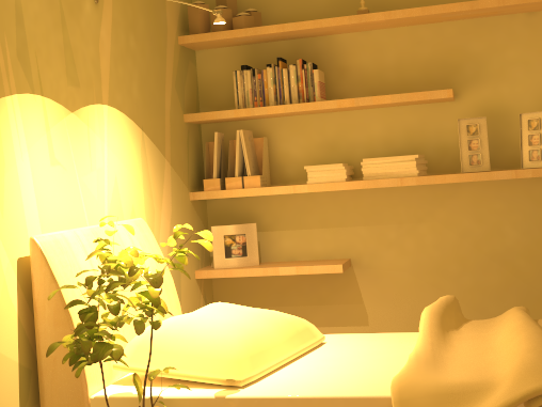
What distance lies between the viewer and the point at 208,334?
3.11 metres

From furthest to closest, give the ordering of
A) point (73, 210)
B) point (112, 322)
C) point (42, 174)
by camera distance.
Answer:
1. point (73, 210)
2. point (42, 174)
3. point (112, 322)

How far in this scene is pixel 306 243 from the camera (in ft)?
16.4

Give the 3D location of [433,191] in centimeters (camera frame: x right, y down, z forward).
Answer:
(81, -6, 485)

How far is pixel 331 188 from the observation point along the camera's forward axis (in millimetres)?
4658

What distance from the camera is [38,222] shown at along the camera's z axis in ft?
10.3

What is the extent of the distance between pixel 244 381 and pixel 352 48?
7.98 ft

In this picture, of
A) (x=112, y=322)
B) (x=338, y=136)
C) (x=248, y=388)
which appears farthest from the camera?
(x=338, y=136)

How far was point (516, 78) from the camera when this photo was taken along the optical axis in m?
4.75

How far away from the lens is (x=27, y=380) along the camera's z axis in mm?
2990

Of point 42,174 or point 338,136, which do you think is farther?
point 338,136

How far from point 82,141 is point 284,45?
69.1 inches

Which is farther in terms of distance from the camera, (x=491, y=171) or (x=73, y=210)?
(x=491, y=171)

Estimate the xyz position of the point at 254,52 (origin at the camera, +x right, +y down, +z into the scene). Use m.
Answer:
(-0.09, -0.80, 5.01)

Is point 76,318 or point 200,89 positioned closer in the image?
point 76,318

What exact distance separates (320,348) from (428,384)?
2.79 ft

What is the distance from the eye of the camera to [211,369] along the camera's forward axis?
2.98 metres

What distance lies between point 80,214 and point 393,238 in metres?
1.96

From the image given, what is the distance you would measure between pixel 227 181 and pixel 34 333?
6.23 feet

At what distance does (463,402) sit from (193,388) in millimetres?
831

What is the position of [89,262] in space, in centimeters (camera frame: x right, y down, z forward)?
(-63, 20, 324)

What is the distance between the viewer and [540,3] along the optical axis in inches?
176

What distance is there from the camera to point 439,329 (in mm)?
3304
